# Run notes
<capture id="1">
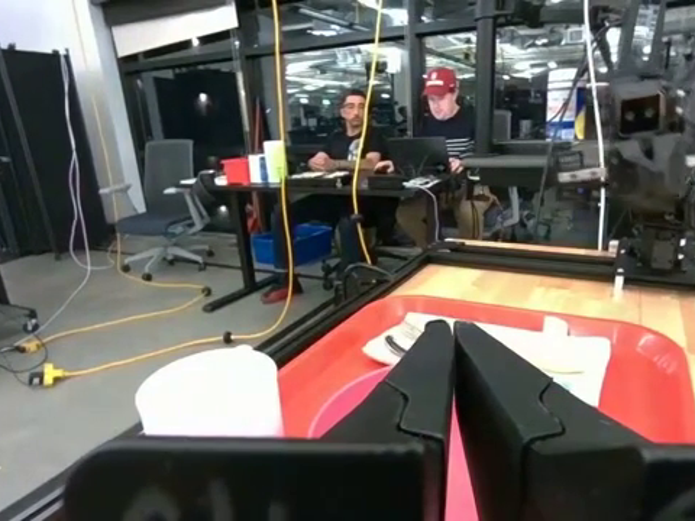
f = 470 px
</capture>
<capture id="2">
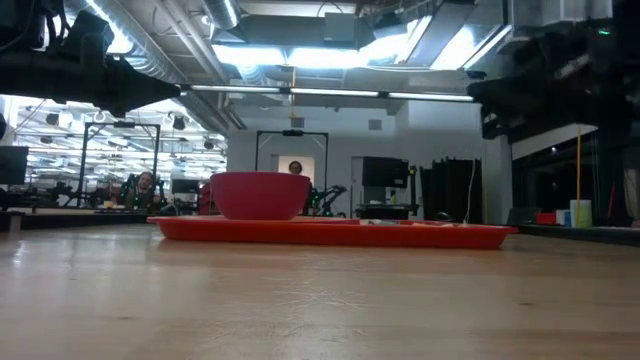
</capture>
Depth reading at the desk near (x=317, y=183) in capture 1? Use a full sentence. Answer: Looking through the camera, the desk near (x=317, y=183) in capture 1 is about 228 centimetres away.
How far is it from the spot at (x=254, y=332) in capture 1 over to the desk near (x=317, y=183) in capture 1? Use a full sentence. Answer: The distance separating the spot at (x=254, y=332) in capture 1 and the desk near (x=317, y=183) in capture 1 is roughly 88 centimetres.
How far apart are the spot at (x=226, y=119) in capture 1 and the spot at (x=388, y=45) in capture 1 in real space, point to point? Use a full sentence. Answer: The Euclidean distance from the spot at (x=226, y=119) in capture 1 to the spot at (x=388, y=45) in capture 1 measures 165 centimetres.
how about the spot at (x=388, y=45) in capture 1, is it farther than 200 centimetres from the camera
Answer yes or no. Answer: yes
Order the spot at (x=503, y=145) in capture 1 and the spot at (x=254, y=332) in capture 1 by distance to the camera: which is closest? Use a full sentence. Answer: Of the spot at (x=503, y=145) in capture 1 and the spot at (x=254, y=332) in capture 1, the one in front from the camera's view is the spot at (x=503, y=145) in capture 1.
